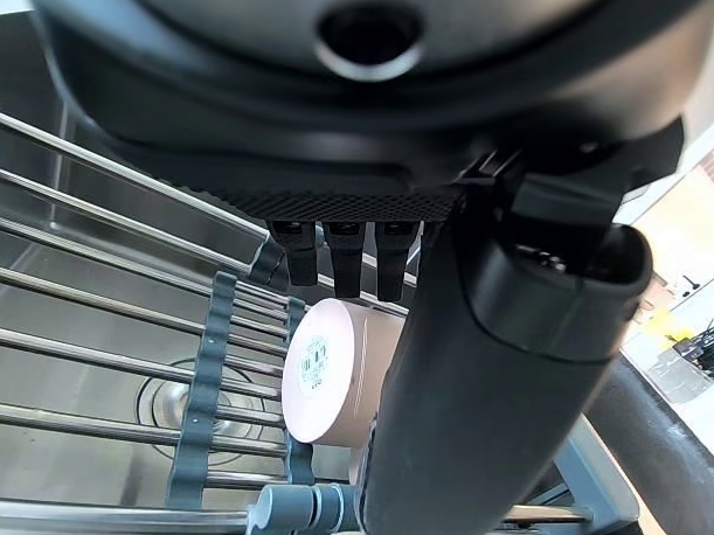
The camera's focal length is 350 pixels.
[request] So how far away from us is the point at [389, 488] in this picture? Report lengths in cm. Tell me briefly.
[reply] Depth: 8.0 cm.
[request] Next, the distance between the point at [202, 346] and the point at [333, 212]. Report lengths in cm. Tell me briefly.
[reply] About 15.1 cm, straight-line.
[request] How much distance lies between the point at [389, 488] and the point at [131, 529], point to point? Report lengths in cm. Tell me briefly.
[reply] They're about 6.7 cm apart.
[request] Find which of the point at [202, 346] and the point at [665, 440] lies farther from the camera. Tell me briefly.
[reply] The point at [665, 440] is the more distant one.
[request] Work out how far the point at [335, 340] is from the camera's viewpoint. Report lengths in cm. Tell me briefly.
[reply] Its depth is about 16.6 cm.
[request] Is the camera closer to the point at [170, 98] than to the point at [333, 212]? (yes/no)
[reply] Yes.
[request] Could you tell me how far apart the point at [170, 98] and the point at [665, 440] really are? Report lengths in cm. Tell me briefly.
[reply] Roughly 54.7 cm in a straight line.
